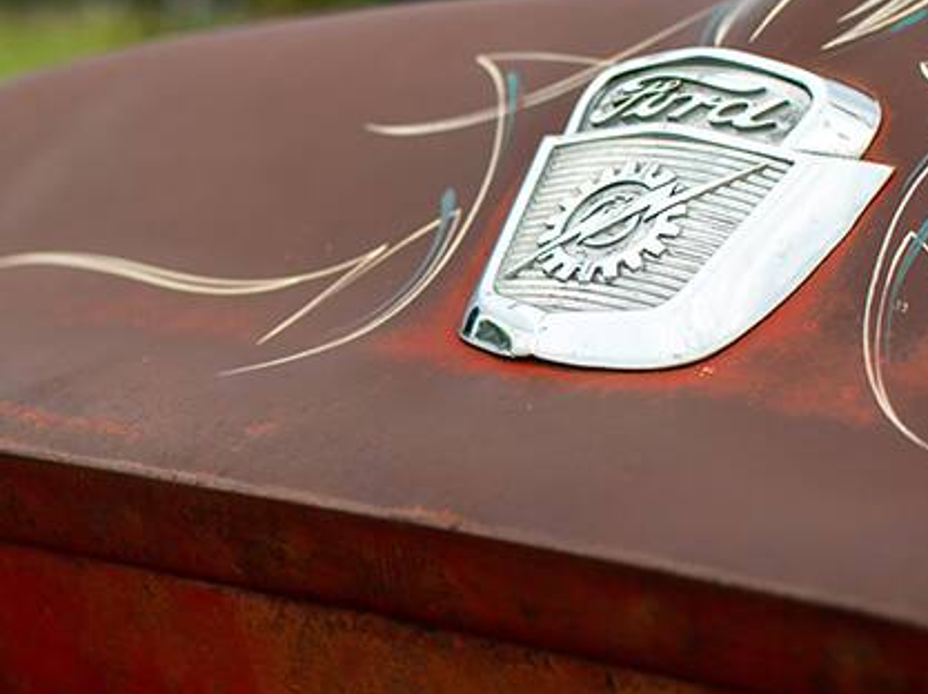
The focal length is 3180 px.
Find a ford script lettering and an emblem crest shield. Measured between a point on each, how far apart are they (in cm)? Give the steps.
Ford script lettering: at (695, 103), depth ≈ 117.2 cm
Emblem crest shield: at (675, 210), depth ≈ 116.8 cm
Difference in the image plane ≈ 4.0 cm
Depth difference = 117.2 - 116.8 = 0.4 cm
Straight-line distance = √(difference in the image plane² + depth difference²) = √(4.0² + 0.4²) = 4.0 cm
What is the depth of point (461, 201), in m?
1.176
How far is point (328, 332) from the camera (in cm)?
117.4
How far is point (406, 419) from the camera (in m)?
1.166
